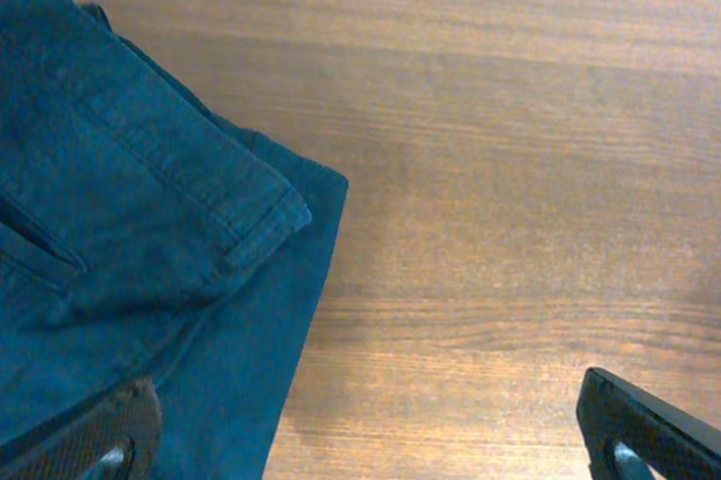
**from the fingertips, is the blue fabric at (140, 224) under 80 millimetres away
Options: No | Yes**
No

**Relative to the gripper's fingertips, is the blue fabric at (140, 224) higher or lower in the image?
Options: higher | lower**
higher

